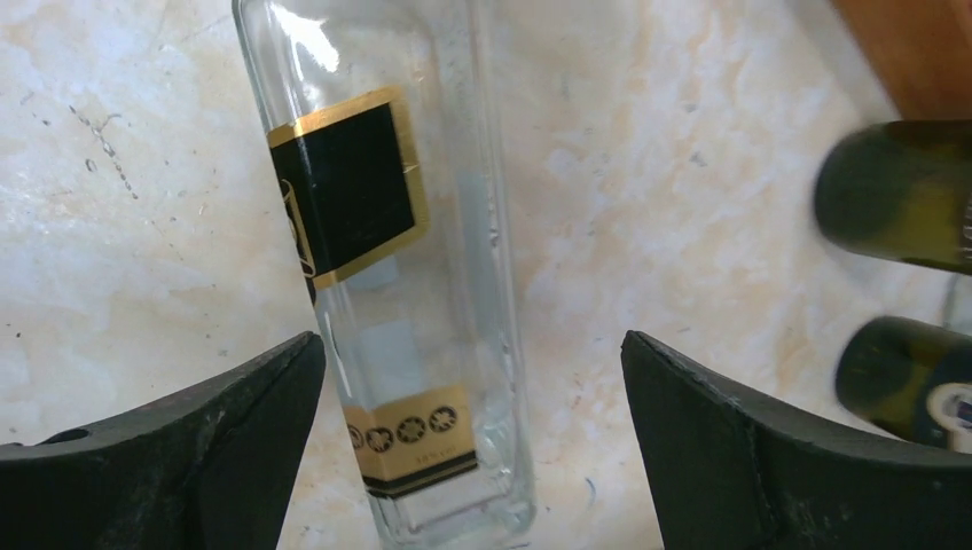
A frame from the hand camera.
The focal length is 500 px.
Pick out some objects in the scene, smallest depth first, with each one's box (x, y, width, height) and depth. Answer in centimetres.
- clear glass bottle: [233, 0, 302, 549], 12.7 cm
- dark green bottle: [814, 121, 158, 154], 23.7 cm
- dark green bottle: [834, 316, 138, 137], 28.6 cm

